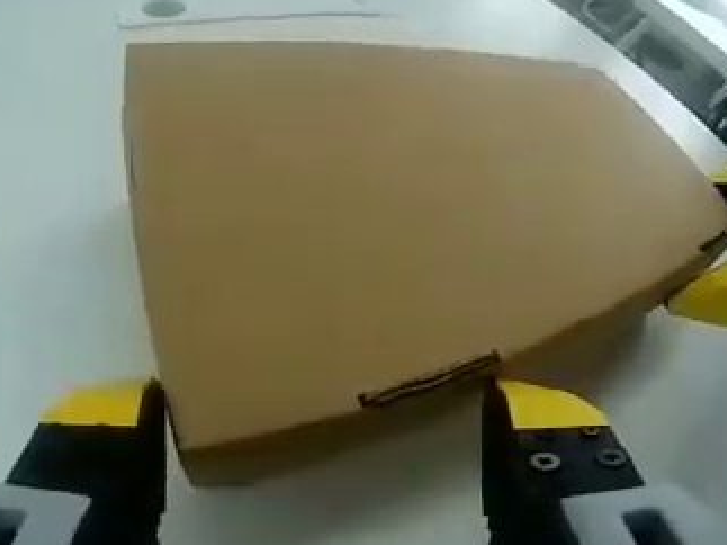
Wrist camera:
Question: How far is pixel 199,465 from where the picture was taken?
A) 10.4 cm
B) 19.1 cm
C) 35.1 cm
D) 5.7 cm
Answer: A

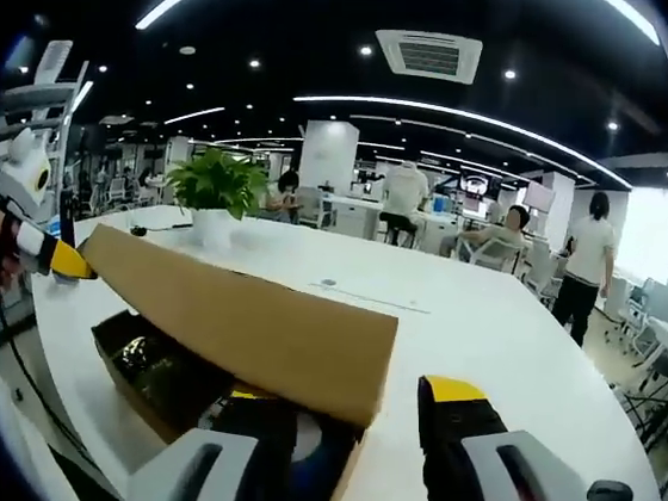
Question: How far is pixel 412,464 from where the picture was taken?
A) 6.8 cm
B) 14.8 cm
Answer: B

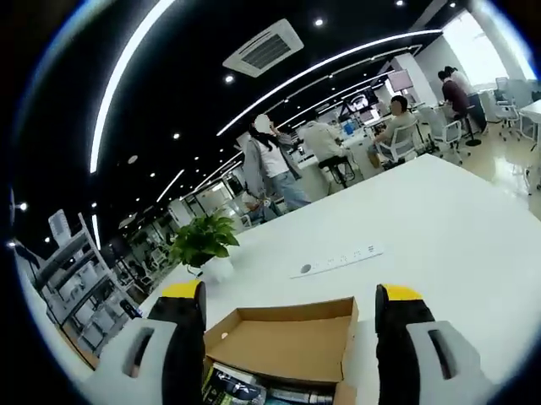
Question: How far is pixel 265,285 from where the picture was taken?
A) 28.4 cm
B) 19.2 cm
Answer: A

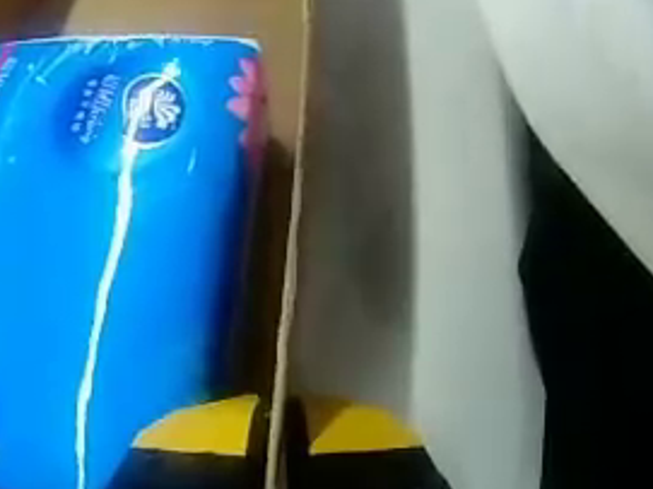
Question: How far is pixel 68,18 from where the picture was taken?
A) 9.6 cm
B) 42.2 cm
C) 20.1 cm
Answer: C

